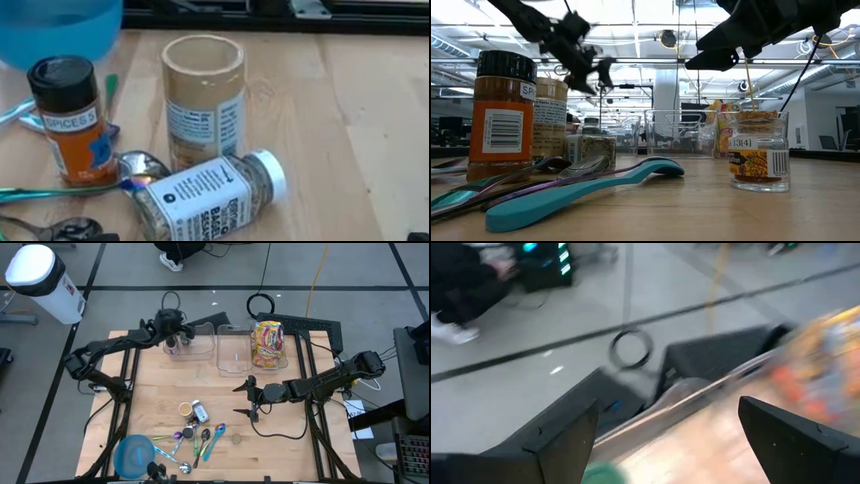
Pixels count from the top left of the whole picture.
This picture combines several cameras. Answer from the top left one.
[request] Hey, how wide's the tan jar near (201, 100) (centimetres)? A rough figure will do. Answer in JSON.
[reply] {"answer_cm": 6}
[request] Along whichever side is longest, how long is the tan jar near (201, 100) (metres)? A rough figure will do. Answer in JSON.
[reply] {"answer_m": 0.09}
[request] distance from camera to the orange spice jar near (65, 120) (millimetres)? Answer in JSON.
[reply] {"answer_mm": 280}
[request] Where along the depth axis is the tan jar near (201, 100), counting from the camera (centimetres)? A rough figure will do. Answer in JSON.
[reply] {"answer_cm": 28}
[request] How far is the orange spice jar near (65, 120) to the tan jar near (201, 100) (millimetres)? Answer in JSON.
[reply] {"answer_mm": 95}
